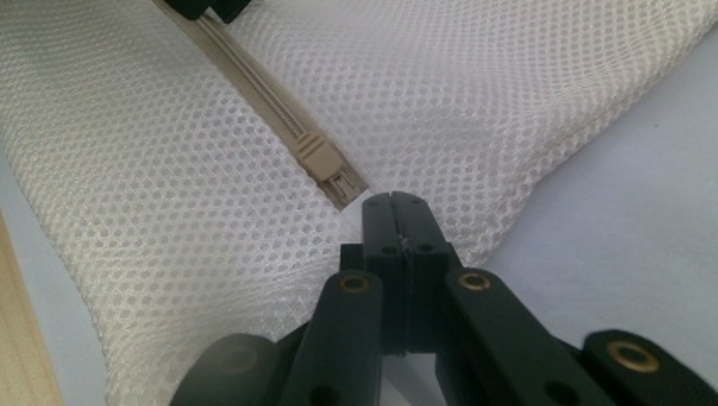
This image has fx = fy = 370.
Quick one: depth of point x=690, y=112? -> 15.0 cm
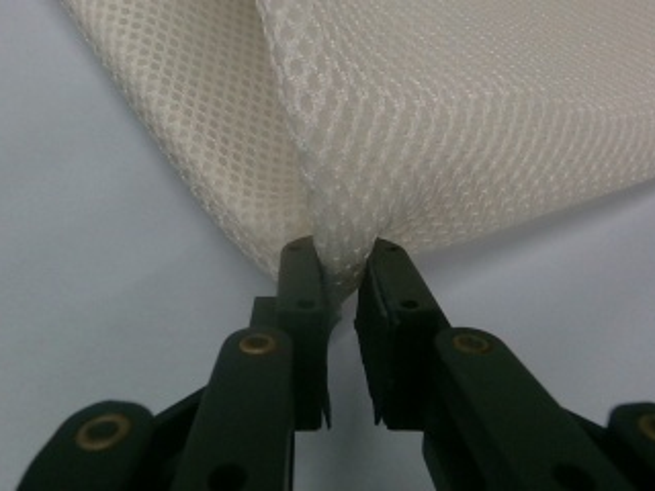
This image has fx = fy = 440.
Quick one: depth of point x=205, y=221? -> 12.8 cm
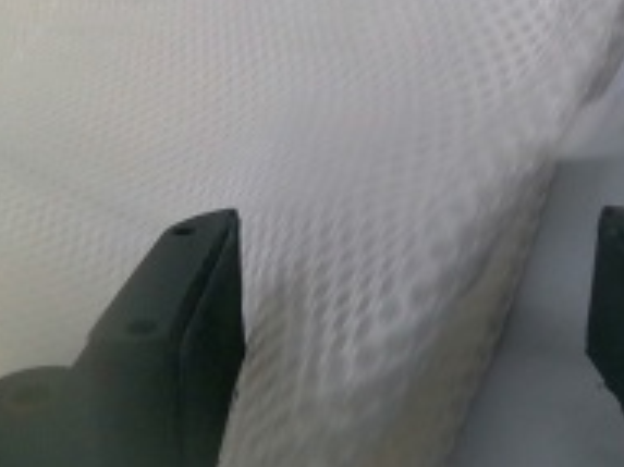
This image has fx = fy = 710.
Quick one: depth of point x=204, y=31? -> 21.9 cm
